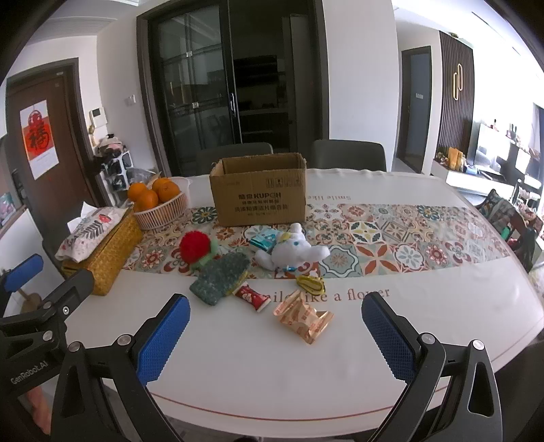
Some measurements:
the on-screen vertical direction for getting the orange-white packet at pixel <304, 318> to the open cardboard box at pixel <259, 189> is up
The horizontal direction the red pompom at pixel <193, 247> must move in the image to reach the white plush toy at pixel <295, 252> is right.
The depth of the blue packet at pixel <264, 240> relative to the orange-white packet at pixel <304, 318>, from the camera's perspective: farther.
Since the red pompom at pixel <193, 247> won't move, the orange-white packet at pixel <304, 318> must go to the left in the image to meet it.
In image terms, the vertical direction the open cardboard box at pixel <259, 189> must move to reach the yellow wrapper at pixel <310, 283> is down.
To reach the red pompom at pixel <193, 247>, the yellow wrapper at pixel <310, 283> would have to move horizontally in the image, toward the left.
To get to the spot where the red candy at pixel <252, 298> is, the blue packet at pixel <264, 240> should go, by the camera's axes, 2 cm left, 10 cm down and 11 cm back.
